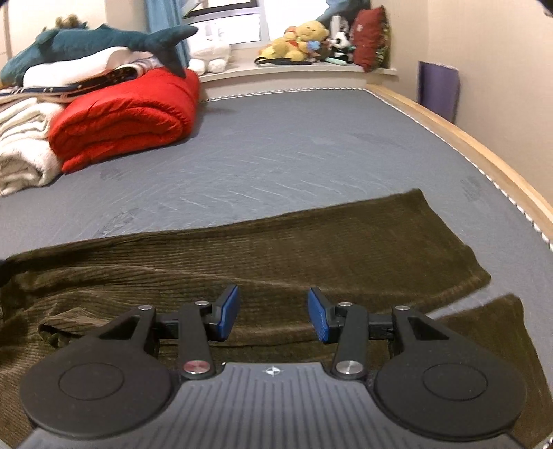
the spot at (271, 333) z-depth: 26.4cm
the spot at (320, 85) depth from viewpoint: 110.1cm
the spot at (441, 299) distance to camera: 27.4cm
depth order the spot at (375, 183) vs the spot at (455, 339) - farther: The spot at (375, 183)
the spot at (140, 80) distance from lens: 64.9cm
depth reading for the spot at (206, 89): 107.5cm
